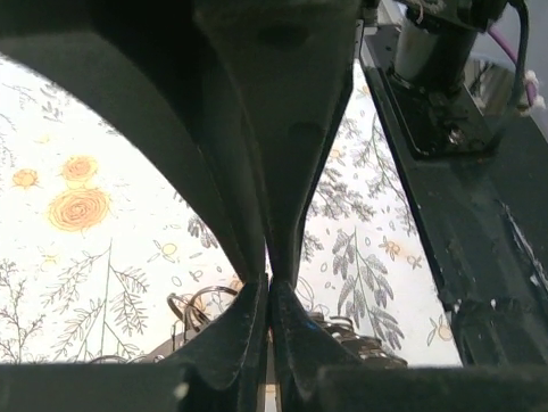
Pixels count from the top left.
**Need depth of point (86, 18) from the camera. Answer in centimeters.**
6.3 cm

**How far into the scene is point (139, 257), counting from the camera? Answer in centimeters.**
28.6 cm

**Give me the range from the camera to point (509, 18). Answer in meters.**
0.503 m

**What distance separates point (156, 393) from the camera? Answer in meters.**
0.037 m

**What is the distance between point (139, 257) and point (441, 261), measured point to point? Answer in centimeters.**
19.7 cm

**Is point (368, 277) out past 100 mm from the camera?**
yep

